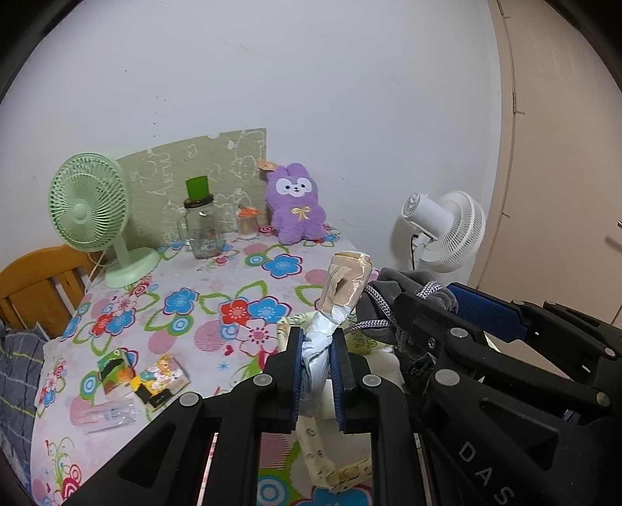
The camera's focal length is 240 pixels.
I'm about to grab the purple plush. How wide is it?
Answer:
roughly 11.6 cm
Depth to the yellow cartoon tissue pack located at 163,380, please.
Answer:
roughly 23.0 cm
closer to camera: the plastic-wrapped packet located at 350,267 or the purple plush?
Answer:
the plastic-wrapped packet
